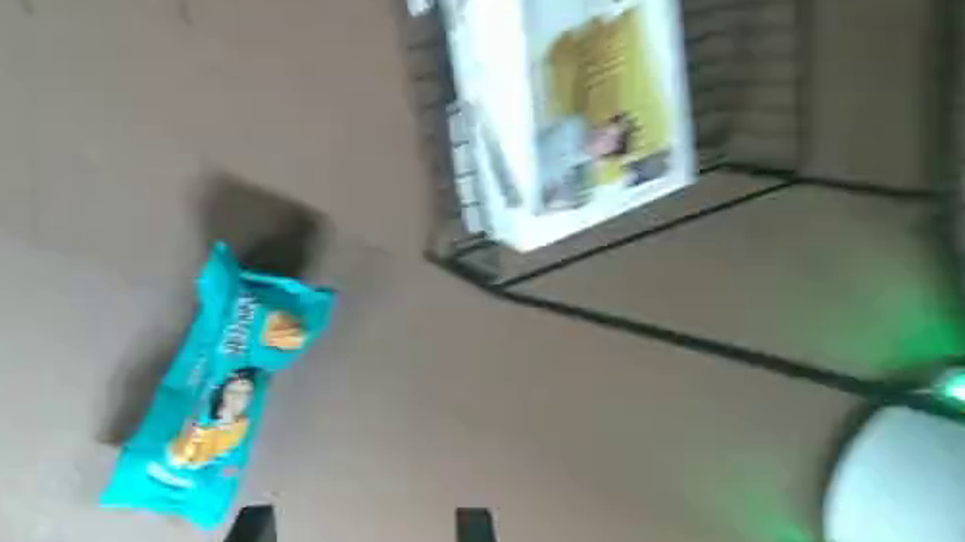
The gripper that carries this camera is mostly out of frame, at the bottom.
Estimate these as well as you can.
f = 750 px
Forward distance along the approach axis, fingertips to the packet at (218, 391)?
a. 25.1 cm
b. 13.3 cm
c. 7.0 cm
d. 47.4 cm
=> b
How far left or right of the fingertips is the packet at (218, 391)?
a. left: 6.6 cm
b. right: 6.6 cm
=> a
